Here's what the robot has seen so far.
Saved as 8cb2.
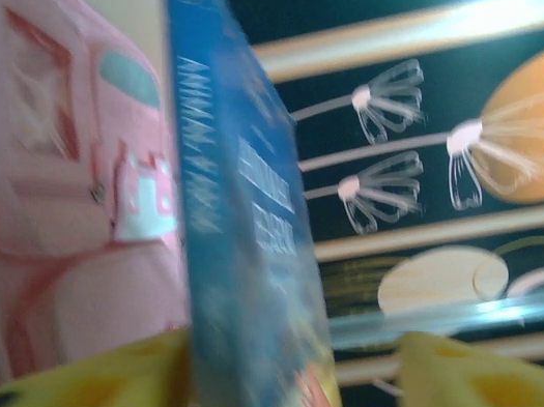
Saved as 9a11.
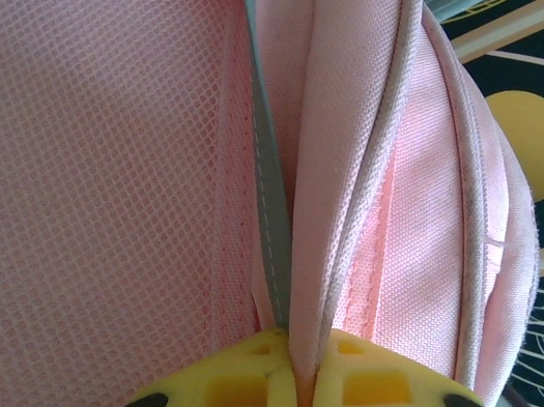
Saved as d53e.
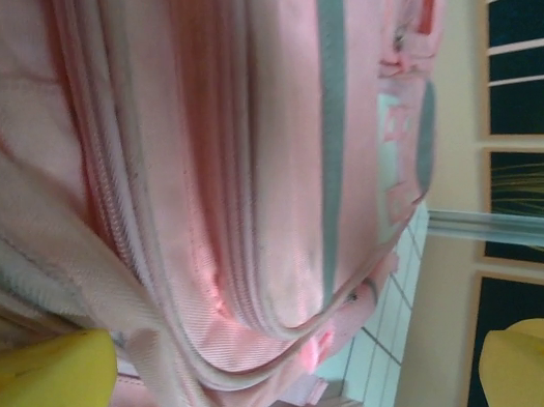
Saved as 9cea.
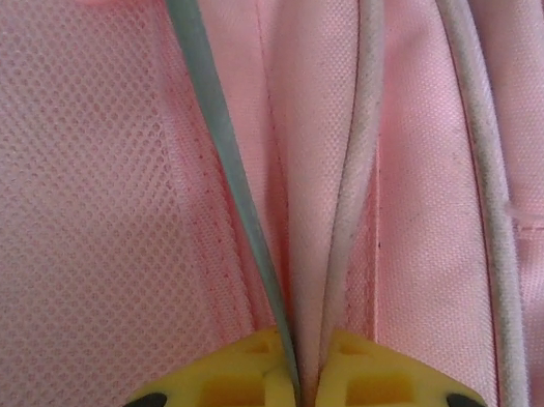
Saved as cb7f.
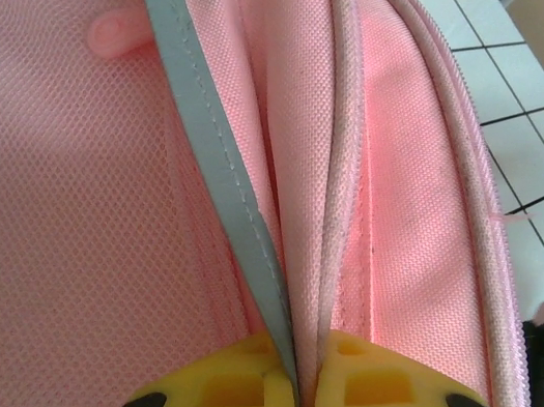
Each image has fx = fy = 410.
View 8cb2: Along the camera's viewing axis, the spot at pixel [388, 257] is 28.2 inches out.
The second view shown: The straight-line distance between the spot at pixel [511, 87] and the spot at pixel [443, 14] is 6.2 inches.
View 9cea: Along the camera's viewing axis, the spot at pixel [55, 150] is 4.5 inches out.
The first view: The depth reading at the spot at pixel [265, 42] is 17.7 inches.
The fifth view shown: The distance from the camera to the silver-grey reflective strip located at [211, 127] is 3.5 inches.
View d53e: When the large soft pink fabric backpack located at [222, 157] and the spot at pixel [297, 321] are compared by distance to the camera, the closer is the large soft pink fabric backpack located at [222, 157].
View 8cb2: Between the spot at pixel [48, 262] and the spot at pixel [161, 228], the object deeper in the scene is the spot at pixel [161, 228].
